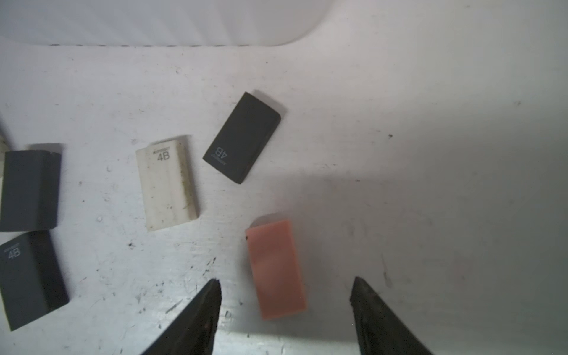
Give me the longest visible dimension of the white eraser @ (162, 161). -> Approx. 0.045 m.
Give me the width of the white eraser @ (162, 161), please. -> Approx. 0.026 m.
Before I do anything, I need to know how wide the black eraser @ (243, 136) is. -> Approx. 0.026 m.
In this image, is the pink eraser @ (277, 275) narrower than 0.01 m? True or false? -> False.
